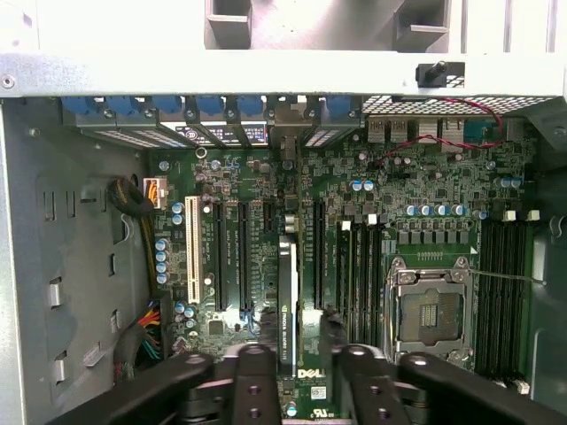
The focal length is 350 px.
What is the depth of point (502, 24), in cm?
30.1
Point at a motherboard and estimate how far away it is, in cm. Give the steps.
Location: (357, 229)
Endpoints: (172, 294), (531, 239)
Size in pixels = sqrt((531 - 172)^2 + (294 - 239)^2) = 363 px
True size ≈ 30.8 cm
Depth = focal length * true size / size in pixels = 350 * 30.8 / 363 = 29.7 cm
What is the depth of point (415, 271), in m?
0.293
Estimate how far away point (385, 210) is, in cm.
29.1
